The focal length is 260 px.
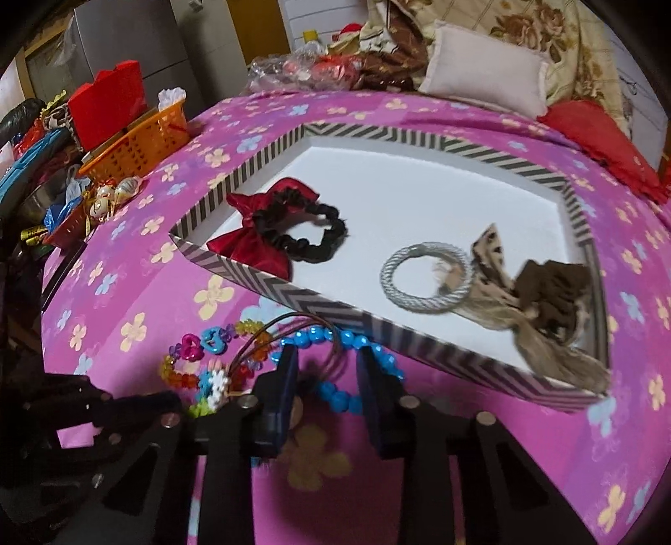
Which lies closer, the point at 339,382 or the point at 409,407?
the point at 409,407

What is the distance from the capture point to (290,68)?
695mm

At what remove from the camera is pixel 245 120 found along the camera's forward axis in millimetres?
495

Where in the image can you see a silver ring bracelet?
(427, 278)

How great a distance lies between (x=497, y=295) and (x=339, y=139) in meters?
0.258

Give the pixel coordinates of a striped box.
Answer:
(419, 330)

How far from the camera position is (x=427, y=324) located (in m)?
0.142

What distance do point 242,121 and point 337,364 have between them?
60.2cm

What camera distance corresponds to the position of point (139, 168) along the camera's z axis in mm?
437

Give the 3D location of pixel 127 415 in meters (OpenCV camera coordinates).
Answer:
(-0.104, 0.068, 0.093)

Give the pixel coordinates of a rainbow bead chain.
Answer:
[184,369]

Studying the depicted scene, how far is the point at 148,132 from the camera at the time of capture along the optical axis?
406mm

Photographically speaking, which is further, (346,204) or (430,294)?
(346,204)

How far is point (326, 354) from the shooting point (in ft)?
0.475

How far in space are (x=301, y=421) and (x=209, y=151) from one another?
48.7 centimetres

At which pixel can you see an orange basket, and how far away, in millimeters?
(139, 142), 399 millimeters

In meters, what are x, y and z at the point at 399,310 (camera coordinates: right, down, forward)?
(0.046, 0.014, 0.152)

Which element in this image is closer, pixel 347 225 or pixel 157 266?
pixel 347 225

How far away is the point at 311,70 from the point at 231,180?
780 mm

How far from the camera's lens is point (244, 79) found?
1.090 meters

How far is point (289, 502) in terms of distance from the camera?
0.317 feet

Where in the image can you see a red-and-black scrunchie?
(289,228)

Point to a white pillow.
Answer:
[482,71]
